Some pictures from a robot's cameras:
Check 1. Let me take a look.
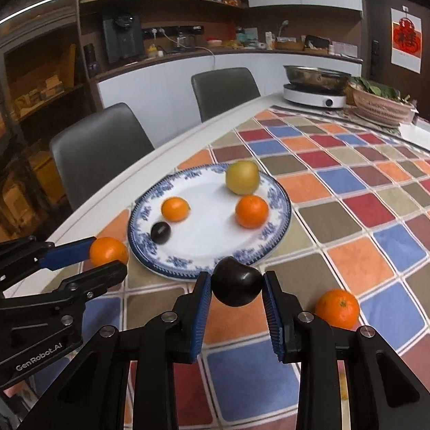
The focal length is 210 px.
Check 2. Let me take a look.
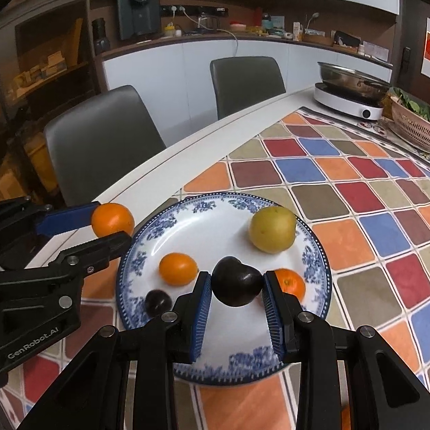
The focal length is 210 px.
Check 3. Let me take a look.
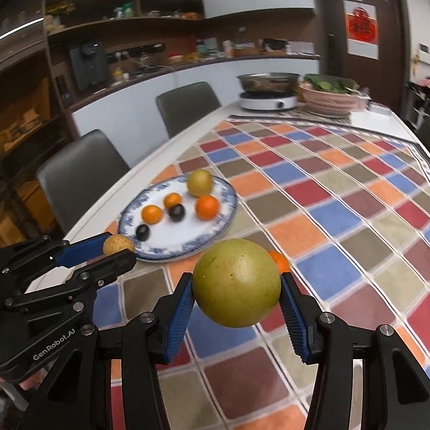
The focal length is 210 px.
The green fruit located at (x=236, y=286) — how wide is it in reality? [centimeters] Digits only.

4.5

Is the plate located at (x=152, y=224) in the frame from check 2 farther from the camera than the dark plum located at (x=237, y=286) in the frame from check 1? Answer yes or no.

yes

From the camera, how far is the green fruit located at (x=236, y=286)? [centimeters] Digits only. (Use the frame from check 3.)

9.2

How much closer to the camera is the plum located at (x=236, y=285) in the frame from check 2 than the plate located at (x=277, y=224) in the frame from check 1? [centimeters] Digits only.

13.3

